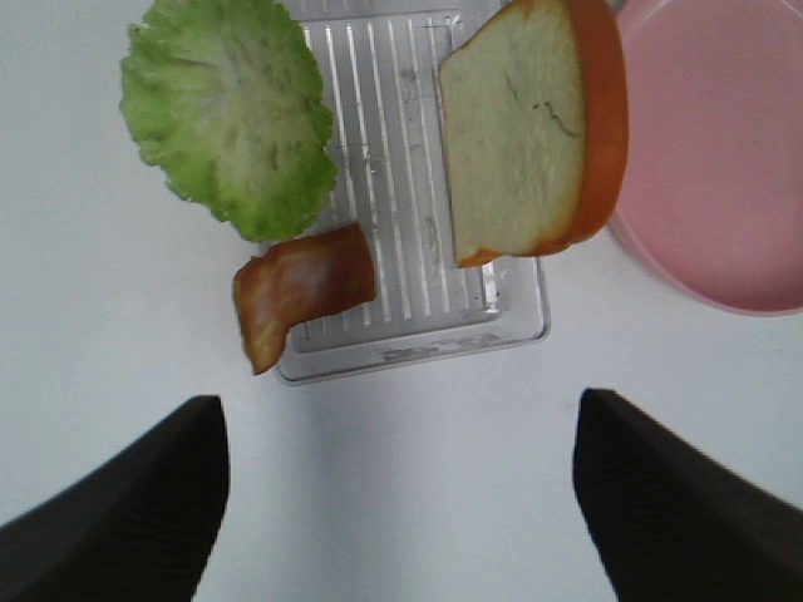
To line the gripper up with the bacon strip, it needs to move 0.042 m left.
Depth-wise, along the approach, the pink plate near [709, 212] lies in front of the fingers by 0.251 m.
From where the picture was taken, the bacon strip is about 0.324 m away.
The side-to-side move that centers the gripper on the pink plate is 0.186 m right.
